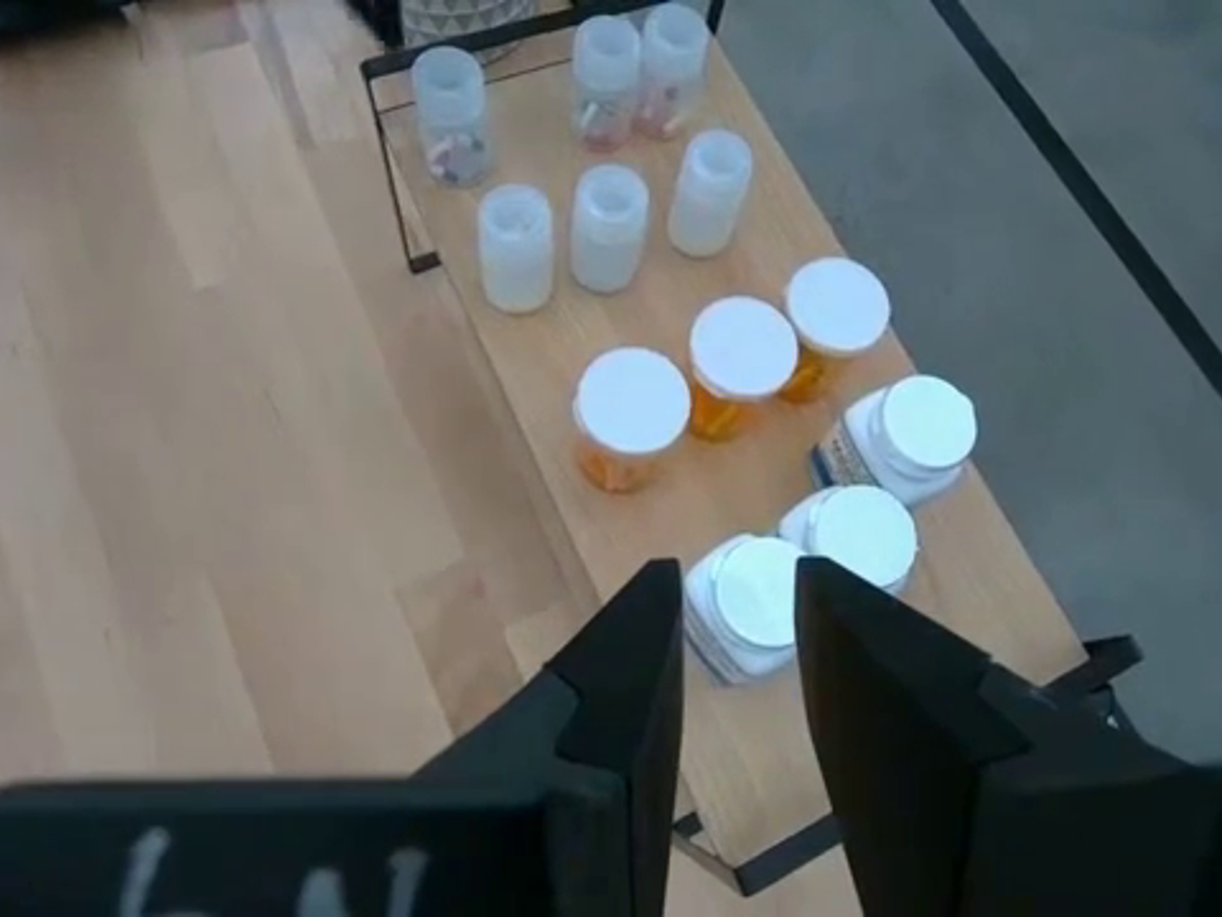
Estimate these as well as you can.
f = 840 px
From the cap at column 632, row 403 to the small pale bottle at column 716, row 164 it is 134 mm.
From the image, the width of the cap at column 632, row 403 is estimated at 43 mm.
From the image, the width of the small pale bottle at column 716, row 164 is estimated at 31 mm.
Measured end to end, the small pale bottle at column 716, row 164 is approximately 61 mm.
